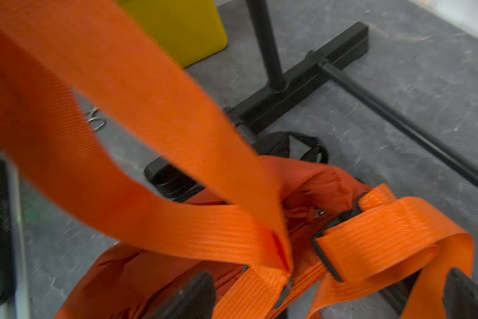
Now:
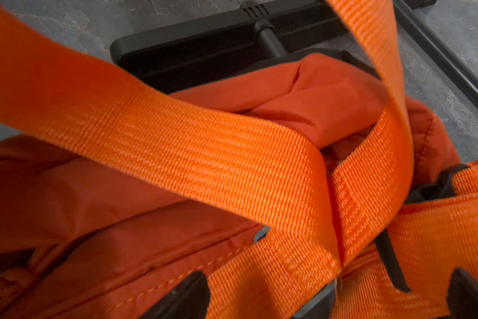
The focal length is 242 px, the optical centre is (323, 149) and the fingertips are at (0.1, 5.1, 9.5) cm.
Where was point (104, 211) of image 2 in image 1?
[161, 277]
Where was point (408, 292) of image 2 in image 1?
[343, 282]
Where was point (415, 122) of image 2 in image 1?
[325, 177]
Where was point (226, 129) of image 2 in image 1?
[206, 215]
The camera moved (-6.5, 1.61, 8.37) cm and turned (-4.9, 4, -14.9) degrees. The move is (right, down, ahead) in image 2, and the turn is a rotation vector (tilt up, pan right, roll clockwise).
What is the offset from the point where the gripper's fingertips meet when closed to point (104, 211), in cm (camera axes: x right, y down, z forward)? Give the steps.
In image 1: (161, 277)
Lens distortion: small, but non-square pixels can throw off triangulation
Estimated depth ~ 11.3 cm
Right of the camera ~ -10.3 cm
Down from the camera ~ 2.7 cm
From the fingertips = (right, down, depth) - fingertips = (-10.3, 2.7, 11.3) - (0.1, 5.1, 9.5) = (-10.4, -2.4, 1.8) cm
Is that point where the fingertips would close? no
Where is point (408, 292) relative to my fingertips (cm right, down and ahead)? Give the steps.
In image 1: (343, 282)
Lens distortion: small
Corrected for the turn = (343, 282) rotated by (4.9, -4, 14.9) degrees = (295, 255)
Disparity in x = 295 - 408 = -113 px
Pixels from centre = 295 - 323 = -28 px
Depth = (focal length * move right - pixels from centre * move ahead) / disparity = (242 * (-6.5) - (-28) * 8.37) / (-113) = (-1573 - (-234.36)) / (-113) = -1338.64 / (-113) = 11.8 cm
Right of the camera ~ 4.2 cm
Down from the camera ~ 6.5 cm
From the fingertips = (right, down, depth) - fingertips = (4.2, 6.5, 11.8) - (0.1, 5.1, 9.5) = (4.1, 1.4, 2.3) cm
Is that point where the fingertips would close? no
